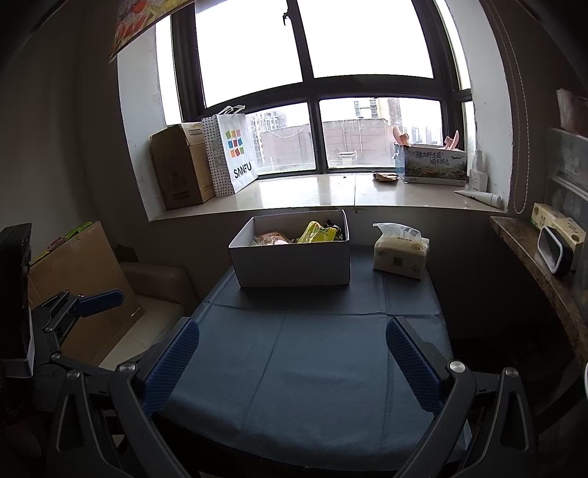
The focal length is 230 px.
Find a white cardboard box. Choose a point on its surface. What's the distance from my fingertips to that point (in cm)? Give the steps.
Where the fingertips would meet: at (291, 316), depth ≈ 12.9 cm
White cardboard box: at (315, 263), depth ≈ 52.3 cm
Forward = object depth - fingertip depth = 52.3 - 12.9 = 39.4 cm
Right of the fingertips ≈ 5.9 cm
Down from the fingertips ≈ -1.6 cm
Total distance = √(forward² + right² + down²) = √(39.4² + 5.9² + (-1.6)²) = 39.9 cm
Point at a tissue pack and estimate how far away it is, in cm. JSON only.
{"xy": [401, 251], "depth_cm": 50.0}
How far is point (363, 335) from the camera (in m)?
0.40
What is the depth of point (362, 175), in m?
1.02
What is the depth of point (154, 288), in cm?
101.5
